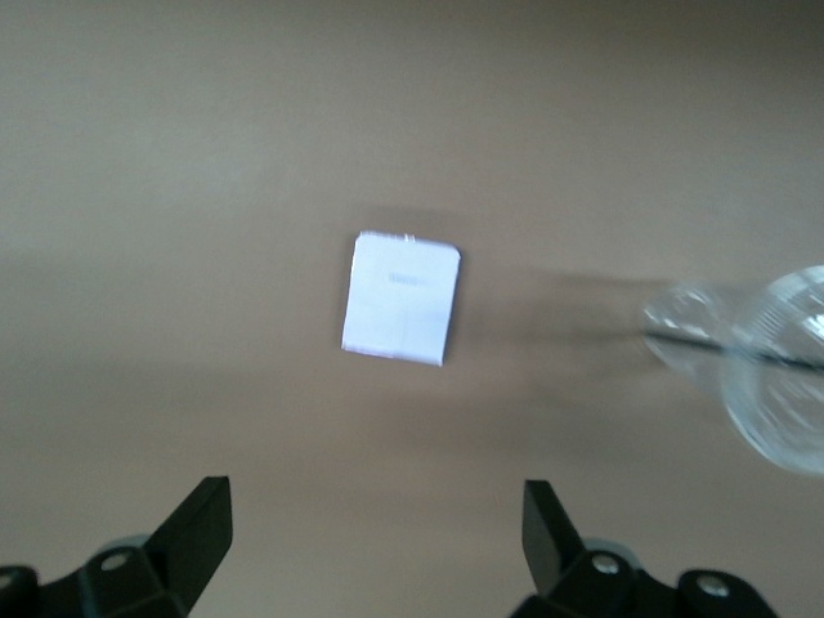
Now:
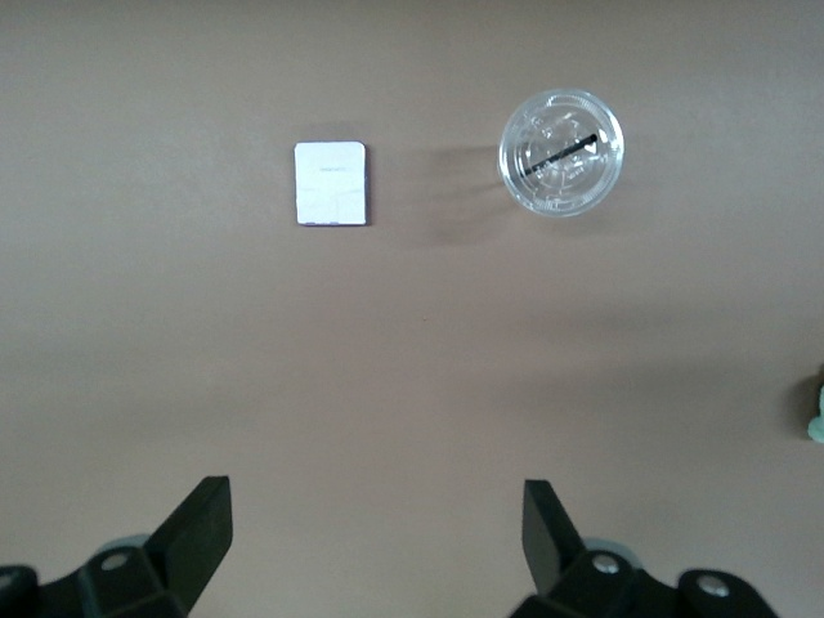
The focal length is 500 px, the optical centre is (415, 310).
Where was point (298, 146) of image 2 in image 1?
[362, 237]
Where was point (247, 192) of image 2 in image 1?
[274, 286]
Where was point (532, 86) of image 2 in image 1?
[709, 208]
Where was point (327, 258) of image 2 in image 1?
[374, 395]
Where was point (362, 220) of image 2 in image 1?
[437, 359]
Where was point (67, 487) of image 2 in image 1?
out of view
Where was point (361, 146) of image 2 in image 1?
[455, 253]
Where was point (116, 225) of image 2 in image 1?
[71, 300]
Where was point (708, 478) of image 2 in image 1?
out of view
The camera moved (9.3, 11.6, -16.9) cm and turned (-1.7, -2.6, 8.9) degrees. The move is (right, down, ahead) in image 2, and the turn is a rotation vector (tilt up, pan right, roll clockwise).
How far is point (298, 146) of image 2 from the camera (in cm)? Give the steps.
Same point in image 1: (362, 237)
Lens distortion: small
With the camera's turn undone = (362, 237) rotated by (1.7, 2.6, -8.9) degrees = (373, 230)
Parallax in y = 230 - 146 = 84 px
Pixels from centre = 230 - 310 = -80 px
Depth = (focal length * move down - pixels from centre * move ahead) / parallax = (500 * 11.6 - (-80) * (-16.9)) / 84 = (5800 - 1352) / 84 = 4448 / 84 = 53.0 cm
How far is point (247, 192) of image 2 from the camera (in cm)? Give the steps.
Same point in image 1: (274, 286)
Lens distortion: small
With the camera's turn undone = (274, 286) rotated by (1.7, 2.6, -8.9) degrees = (295, 292)
Parallax in y = 292 - 192 = 100 px
Pixels from centre = 292 - 310 = -18 px
Depth = (focal length * move down - pixels from centre * move ahead) / parallax = (500 * 11.6 - (-18) * (-16.9)) / 100 = (5800 - 304.2) / 100 = 5495.8 / 100 = 55.0 cm
